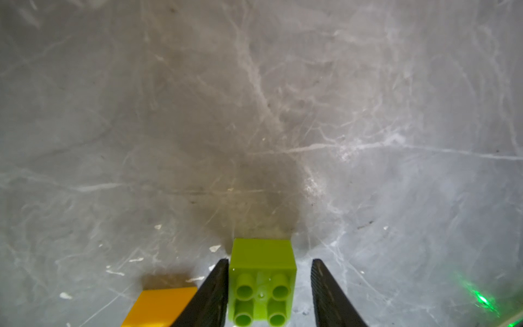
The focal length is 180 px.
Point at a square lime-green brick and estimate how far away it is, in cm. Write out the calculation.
Position in the image: (262, 267)
Edge pixels: (229, 282), (294, 284)
Span in the image = √((294 − 229)² + (284 − 282)²) = 65 px
True span ≈ 3.1 cm
Distance from the camera = focal length × true span / span in the image = 180 × 3.1 / 65 = 8.6 cm
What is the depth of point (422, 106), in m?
0.093
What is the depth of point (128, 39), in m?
0.078
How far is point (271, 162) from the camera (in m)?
0.096
